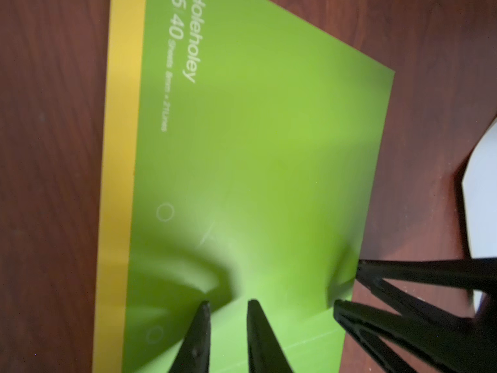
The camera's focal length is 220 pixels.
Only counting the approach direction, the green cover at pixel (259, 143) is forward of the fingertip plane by 34 mm.
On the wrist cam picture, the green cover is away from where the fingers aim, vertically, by 58 mm up.
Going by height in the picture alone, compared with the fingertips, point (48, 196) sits higher.
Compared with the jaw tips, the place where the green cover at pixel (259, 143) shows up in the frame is higher.
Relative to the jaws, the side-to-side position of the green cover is 12 mm right.
